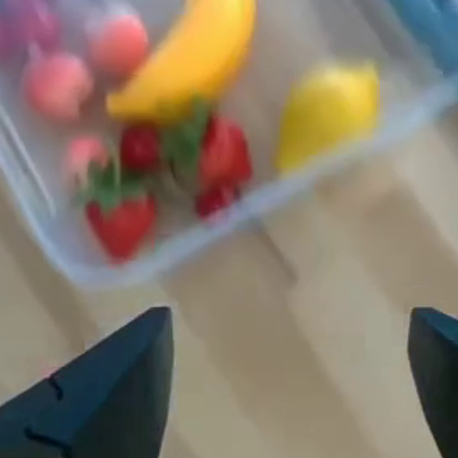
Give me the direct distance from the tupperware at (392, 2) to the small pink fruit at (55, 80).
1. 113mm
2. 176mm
2

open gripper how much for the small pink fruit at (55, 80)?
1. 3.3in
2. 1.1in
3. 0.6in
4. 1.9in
2

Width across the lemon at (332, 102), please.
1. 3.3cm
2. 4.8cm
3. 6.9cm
2

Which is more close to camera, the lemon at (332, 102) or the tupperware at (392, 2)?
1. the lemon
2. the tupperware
1

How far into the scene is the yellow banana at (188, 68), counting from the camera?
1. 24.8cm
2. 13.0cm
1

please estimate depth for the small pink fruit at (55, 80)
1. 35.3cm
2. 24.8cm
2

